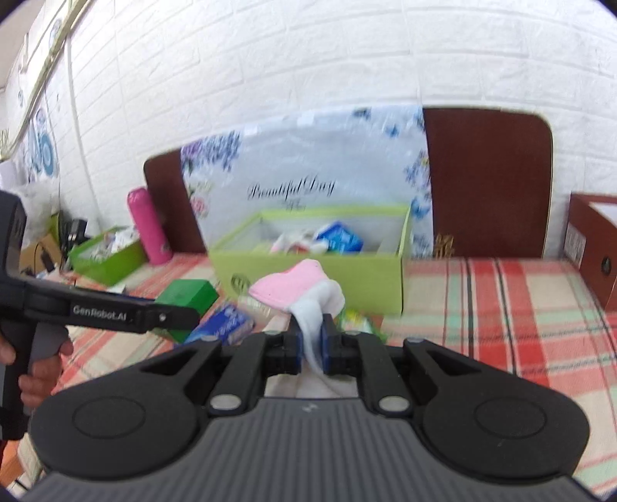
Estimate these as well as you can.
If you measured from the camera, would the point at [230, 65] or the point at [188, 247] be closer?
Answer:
the point at [230, 65]
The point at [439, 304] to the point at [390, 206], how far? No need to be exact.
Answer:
~177 millimeters
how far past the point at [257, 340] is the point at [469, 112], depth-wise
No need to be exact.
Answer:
~245 millimeters
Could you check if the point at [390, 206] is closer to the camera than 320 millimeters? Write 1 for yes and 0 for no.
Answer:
0
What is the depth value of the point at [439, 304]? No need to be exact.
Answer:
~342 millimeters
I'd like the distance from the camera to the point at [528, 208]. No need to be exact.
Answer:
~353 millimeters
